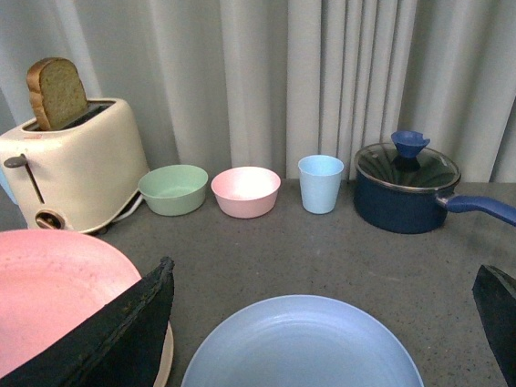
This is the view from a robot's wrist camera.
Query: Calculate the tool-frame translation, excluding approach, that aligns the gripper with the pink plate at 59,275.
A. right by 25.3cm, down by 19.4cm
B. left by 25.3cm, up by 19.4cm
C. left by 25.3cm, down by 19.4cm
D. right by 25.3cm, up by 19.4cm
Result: C.
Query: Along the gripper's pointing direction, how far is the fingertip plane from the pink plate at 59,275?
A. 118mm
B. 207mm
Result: B.
